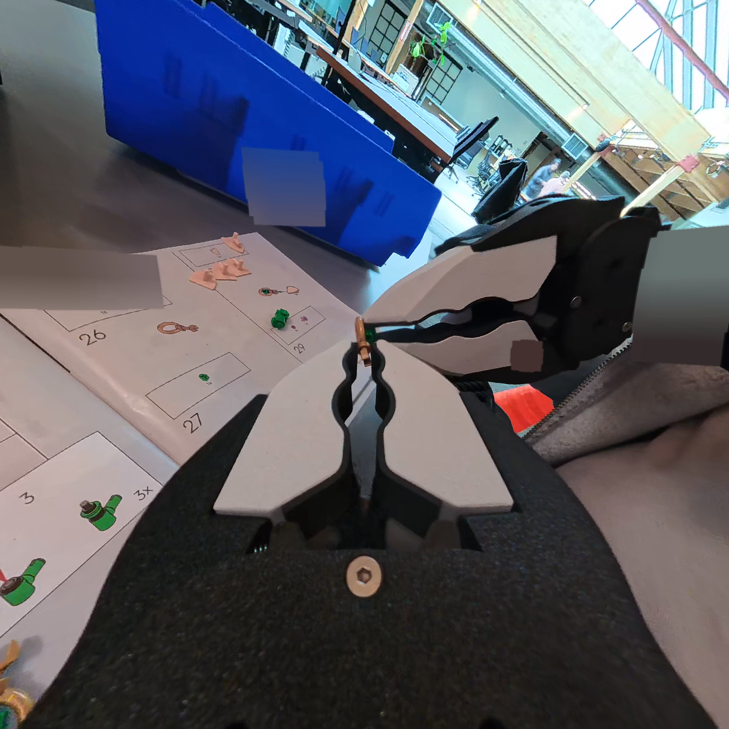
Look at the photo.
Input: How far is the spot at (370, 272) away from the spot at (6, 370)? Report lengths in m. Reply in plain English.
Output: roughly 0.307 meters
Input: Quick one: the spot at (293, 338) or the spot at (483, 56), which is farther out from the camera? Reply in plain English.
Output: The more distant is the spot at (483, 56).
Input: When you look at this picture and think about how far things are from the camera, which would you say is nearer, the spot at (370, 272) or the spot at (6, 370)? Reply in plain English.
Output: That would be the spot at (6, 370).
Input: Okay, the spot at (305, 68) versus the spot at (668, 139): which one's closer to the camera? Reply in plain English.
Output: The closer one is the spot at (305, 68).
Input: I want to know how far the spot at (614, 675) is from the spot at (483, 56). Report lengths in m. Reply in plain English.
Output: I'd say 7.251 meters.
